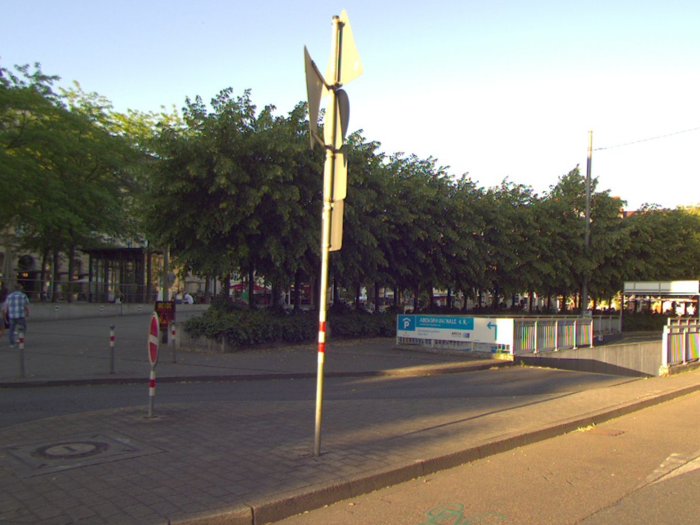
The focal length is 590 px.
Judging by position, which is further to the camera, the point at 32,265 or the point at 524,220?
the point at 32,265

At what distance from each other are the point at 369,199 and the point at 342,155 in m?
15.7

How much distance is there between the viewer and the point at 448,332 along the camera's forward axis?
17454 millimetres

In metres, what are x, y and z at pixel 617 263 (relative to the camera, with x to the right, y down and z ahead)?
(15.08, 0.05, 33.67)

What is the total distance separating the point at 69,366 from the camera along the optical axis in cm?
1226

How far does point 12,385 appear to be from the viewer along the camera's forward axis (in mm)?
10366

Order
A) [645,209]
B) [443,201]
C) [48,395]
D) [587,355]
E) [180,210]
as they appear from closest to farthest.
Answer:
1. [48,395]
2. [180,210]
3. [587,355]
4. [443,201]
5. [645,209]

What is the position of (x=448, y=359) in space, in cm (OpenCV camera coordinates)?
(244, 233, 1474)

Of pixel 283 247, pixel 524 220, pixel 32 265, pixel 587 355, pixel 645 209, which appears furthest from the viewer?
pixel 32 265

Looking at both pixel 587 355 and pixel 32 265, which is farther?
pixel 32 265

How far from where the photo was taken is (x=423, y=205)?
2645cm

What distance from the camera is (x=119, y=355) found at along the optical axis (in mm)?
14415

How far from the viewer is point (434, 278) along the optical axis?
2566 cm

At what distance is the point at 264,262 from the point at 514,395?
9.88 metres

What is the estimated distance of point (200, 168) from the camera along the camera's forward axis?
1534 centimetres

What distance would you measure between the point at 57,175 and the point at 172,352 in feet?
71.5

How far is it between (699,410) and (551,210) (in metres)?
24.2

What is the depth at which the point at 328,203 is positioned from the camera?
5714 mm

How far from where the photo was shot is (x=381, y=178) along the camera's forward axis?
22.3 meters

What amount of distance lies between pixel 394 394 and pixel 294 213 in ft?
29.7

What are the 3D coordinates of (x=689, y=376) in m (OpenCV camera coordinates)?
(7.25, 2.35, 12.65)

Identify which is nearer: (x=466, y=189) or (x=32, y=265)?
(x=466, y=189)

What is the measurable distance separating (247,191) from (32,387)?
7.45 metres
